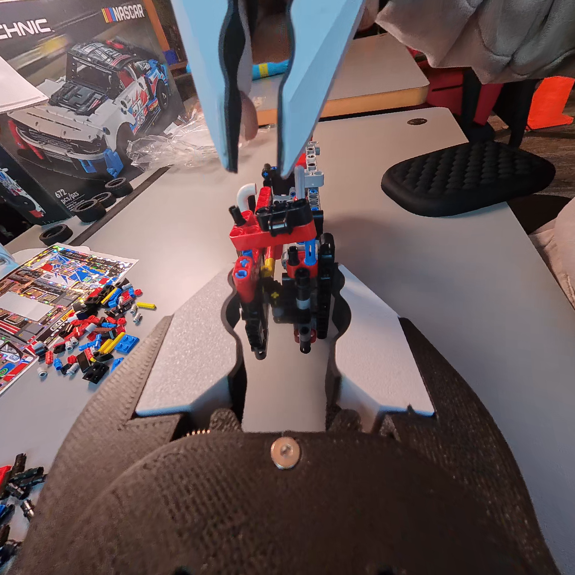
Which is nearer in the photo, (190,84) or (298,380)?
(298,380)

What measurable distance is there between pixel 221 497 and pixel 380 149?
0.504 m

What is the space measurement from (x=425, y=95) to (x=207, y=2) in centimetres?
61.9

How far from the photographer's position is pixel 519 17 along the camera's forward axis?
18.1 cm

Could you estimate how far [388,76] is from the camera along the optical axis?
1.972 feet

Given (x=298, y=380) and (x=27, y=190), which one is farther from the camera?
(x=27, y=190)

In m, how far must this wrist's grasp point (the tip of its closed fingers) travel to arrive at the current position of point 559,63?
0.301

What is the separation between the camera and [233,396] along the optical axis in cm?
7.4

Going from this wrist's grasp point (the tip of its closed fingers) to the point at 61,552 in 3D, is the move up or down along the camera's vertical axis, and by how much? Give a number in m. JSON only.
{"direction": "down", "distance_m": 0.058}

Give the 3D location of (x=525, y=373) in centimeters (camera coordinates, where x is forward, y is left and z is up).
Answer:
(16.1, -15.9, -5.7)

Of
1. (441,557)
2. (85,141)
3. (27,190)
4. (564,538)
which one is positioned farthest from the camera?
(85,141)

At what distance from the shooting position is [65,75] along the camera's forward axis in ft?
1.322

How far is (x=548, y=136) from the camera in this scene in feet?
5.703

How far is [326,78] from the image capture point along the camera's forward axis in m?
0.087

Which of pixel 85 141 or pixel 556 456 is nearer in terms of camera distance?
pixel 556 456

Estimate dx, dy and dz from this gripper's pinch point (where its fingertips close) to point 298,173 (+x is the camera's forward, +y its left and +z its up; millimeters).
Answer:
(3, -7, 59)

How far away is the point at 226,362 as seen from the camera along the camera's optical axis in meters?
0.074

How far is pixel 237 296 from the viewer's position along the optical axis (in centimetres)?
10.8

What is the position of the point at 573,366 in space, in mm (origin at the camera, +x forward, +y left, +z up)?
(158, -188, -52)

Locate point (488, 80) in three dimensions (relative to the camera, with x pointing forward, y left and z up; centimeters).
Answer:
(23.4, -19.4, 20.0)

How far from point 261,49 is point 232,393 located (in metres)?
0.184

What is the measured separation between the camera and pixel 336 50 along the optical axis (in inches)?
3.31

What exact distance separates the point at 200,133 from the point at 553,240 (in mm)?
542

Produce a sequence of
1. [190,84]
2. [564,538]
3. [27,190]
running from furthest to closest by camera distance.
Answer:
[190,84]
[27,190]
[564,538]

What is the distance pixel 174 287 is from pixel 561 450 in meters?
0.328

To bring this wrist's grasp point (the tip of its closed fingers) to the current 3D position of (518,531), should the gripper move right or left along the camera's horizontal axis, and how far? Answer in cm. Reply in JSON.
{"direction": "right", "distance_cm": 4.1}

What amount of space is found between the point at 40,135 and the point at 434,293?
617 mm
